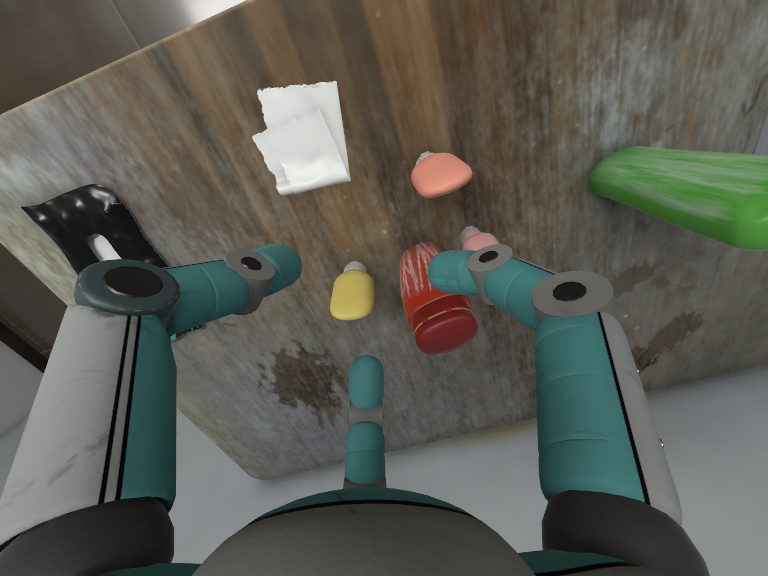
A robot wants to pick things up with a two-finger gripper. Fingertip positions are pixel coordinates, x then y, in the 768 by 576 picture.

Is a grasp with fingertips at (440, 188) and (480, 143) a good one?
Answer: No

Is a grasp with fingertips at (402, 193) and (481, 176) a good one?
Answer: Yes

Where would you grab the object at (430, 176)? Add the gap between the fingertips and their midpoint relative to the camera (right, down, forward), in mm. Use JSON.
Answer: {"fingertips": [[409, 190], [474, 166]], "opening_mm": 62, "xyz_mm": [53, -102, 272]}

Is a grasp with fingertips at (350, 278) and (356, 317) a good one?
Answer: Yes

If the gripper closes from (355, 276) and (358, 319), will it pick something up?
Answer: Yes

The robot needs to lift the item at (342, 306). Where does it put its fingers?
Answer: [[326, 299], [378, 298]]

